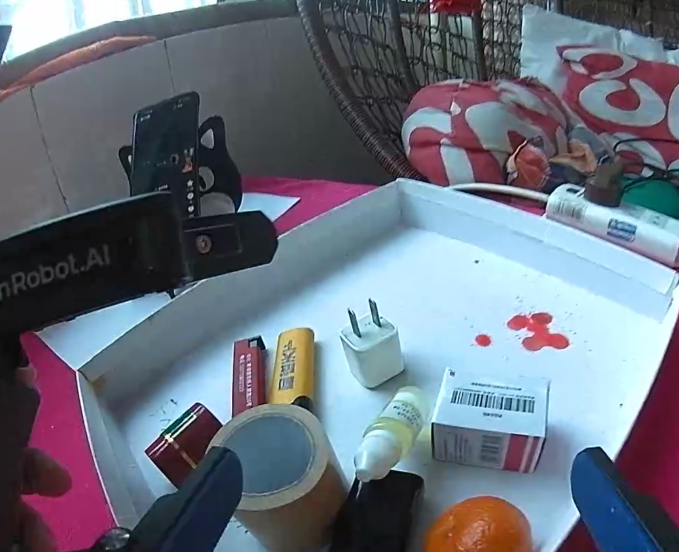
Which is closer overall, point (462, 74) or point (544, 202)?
point (544, 202)

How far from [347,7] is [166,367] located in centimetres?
51.7

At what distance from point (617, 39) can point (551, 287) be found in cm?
75.9

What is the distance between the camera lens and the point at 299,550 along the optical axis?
14.6cm

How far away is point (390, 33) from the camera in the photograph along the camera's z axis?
0.587 meters

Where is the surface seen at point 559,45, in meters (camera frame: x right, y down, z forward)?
(0.389, -0.455, 0.627)

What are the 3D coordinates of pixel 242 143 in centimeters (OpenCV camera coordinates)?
(-15.5, -20.8, 62.2)

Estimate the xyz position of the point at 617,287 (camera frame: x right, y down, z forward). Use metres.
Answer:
(0.183, 0.003, 0.234)

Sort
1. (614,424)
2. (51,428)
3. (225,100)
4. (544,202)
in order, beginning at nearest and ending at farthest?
(614,424) < (51,428) < (544,202) < (225,100)

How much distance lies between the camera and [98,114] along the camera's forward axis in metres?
0.422

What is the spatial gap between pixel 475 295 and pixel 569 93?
0.573 meters

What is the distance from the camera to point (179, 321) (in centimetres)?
27.1

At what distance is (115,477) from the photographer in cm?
16.9

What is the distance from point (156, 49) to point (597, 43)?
30.98 inches

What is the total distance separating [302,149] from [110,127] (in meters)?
0.364

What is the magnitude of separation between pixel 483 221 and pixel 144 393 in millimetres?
276

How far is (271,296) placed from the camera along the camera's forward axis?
0.311 m

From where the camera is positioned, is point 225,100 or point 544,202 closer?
point 544,202

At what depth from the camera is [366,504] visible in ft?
0.479

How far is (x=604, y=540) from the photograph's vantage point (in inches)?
2.71

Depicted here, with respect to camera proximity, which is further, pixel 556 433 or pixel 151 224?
pixel 556 433

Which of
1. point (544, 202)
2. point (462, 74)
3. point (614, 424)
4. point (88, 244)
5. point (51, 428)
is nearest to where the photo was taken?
point (88, 244)

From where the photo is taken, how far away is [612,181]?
294 mm
